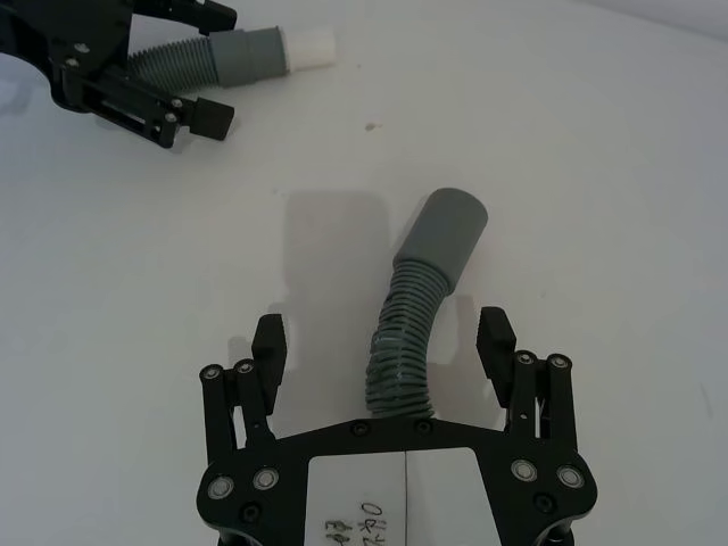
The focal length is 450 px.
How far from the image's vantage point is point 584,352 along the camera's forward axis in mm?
183

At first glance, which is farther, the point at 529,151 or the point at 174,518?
the point at 529,151

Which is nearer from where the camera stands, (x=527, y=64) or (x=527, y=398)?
(x=527, y=398)

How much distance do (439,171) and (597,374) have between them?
0.376ft

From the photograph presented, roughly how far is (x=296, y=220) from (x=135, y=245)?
0.073m

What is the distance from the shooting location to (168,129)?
0.643 ft

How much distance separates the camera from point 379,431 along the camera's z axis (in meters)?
0.115

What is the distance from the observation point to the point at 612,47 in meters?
0.252

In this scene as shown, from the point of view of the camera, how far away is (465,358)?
0.597ft

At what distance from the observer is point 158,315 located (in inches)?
7.44

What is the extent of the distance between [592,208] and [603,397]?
8.8 centimetres

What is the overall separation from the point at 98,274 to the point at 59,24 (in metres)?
0.103

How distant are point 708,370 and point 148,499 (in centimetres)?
22.4

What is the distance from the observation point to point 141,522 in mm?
160

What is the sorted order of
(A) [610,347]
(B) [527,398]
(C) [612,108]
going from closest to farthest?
(B) [527,398]
(A) [610,347]
(C) [612,108]

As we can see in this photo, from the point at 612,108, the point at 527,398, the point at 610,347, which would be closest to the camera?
the point at 527,398

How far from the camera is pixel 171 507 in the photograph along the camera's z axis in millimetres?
161

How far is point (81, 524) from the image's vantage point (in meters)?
0.159

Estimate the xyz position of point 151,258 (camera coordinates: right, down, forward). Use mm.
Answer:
(-96, -6, 199)

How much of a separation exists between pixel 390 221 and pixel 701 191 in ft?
0.500

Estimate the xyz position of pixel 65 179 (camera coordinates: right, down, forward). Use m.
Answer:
(-0.146, -0.046, 0.215)

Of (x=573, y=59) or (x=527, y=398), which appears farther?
(x=573, y=59)

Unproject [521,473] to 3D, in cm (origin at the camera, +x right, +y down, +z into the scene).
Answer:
(3.6, 4.7, 10.4)
